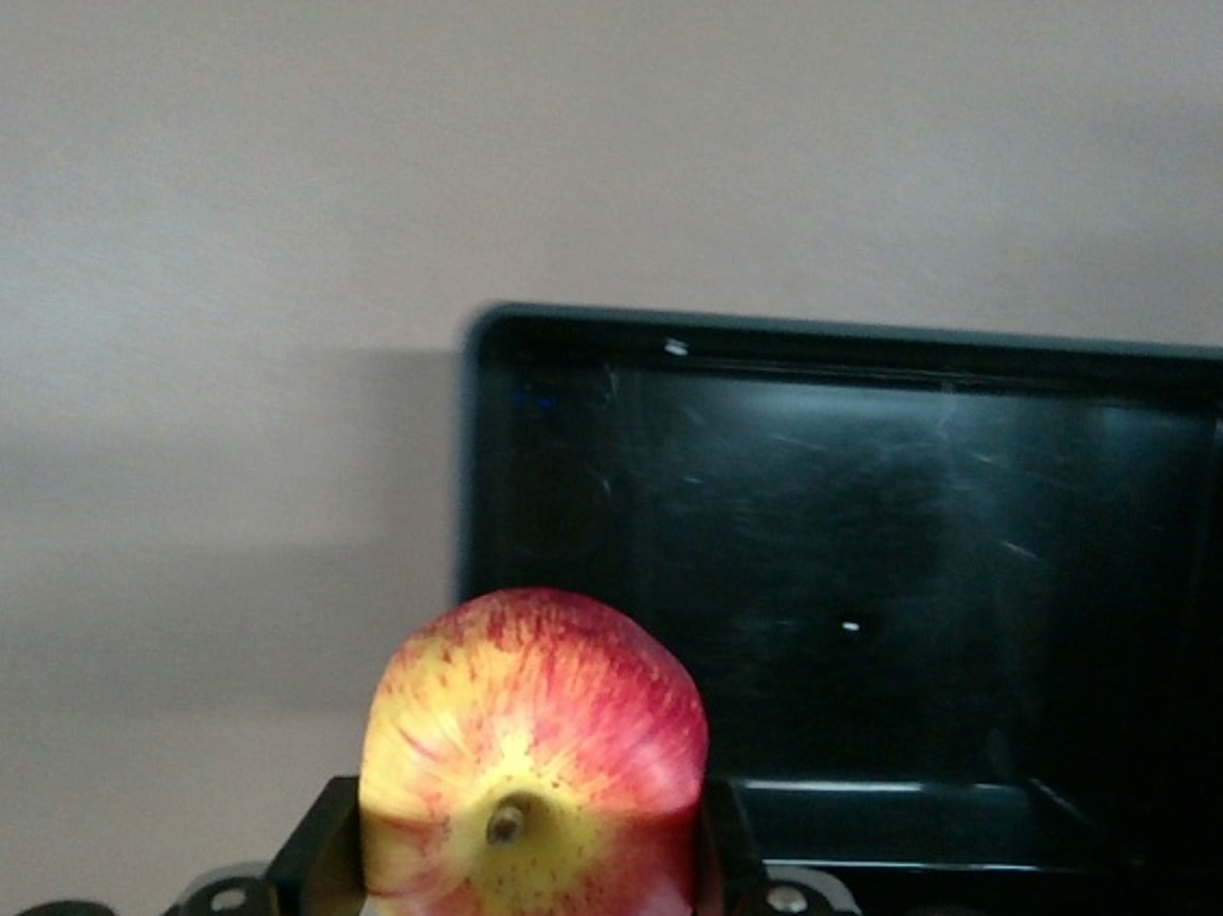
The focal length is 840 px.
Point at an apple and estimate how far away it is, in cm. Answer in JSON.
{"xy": [535, 763], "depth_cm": 14.0}
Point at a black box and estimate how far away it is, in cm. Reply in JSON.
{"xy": [953, 572], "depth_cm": 35.5}
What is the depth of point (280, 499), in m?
0.343
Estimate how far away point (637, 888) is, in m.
0.142
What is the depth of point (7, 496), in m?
0.339
